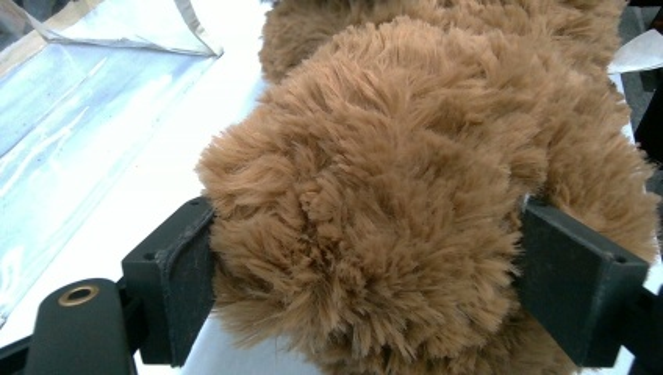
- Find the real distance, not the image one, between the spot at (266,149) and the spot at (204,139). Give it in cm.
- Approximately 18.3 cm.
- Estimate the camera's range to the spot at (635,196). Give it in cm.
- Approximately 7.7 cm.
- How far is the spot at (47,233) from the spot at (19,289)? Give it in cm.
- Approximately 3.5 cm.
